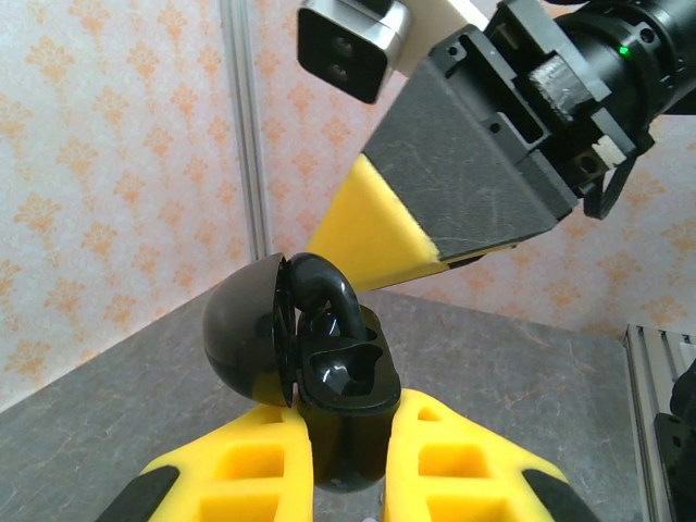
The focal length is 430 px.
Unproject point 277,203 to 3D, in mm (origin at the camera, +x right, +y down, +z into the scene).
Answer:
(-140, -125, 925)

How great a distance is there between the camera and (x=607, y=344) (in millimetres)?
635

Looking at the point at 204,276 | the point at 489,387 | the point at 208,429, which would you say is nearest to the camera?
the point at 208,429

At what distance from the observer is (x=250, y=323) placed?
74mm

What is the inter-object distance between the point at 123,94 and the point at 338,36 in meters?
0.61

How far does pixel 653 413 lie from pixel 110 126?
0.83 m

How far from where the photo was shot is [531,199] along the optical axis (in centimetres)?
11.4

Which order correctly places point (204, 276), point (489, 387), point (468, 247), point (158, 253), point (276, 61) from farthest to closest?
point (204, 276), point (276, 61), point (158, 253), point (489, 387), point (468, 247)

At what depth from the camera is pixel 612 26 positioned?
0.15 meters

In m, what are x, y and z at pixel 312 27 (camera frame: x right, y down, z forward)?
(-0.012, -0.090, 0.164)

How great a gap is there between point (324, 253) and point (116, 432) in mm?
500

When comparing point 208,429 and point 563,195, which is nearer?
point 563,195

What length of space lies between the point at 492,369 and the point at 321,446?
0.57m

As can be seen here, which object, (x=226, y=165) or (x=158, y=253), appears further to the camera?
(x=226, y=165)

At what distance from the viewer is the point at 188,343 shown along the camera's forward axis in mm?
670

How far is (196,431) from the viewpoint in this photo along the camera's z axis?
1.647 feet

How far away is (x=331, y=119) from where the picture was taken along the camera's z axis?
0.79 metres

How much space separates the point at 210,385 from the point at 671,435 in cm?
55.3

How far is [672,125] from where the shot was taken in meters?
0.56

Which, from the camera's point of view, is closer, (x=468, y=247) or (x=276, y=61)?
(x=468, y=247)

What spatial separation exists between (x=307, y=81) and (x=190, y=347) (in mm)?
512

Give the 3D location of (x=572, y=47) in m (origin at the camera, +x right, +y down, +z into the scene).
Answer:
(0.067, -0.062, 0.123)

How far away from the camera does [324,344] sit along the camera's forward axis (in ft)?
0.29
